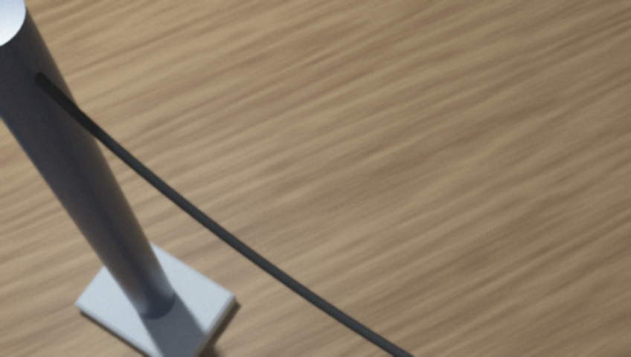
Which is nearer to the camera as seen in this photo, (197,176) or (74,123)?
(74,123)

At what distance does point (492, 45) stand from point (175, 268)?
0.289m

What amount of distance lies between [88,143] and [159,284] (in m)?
0.172

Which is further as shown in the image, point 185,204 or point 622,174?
point 622,174

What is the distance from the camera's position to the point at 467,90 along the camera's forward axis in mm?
627

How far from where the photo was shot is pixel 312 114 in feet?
2.032

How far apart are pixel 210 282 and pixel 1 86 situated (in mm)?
285

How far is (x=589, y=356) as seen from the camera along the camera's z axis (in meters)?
0.543

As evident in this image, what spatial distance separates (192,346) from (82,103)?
20.7 cm

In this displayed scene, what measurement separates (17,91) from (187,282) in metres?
0.279

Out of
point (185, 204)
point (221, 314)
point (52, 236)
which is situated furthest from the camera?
point (52, 236)

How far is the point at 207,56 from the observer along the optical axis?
0.641 metres

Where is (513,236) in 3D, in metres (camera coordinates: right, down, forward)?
(0.134, 0.039, 0.578)

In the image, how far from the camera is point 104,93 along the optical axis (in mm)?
629

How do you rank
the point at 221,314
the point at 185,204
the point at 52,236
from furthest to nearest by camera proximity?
1. the point at 52,236
2. the point at 221,314
3. the point at 185,204

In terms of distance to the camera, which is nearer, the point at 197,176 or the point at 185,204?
the point at 185,204

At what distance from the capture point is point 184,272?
1.815 feet

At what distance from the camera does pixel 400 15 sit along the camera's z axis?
0.655 metres

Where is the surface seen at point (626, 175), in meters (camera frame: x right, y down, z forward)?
(0.217, -0.002, 0.596)

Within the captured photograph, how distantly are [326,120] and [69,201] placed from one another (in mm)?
275

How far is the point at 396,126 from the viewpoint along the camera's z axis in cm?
61.4

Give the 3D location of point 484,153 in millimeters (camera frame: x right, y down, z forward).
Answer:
(120, -18, 605)

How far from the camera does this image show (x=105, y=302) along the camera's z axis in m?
0.545
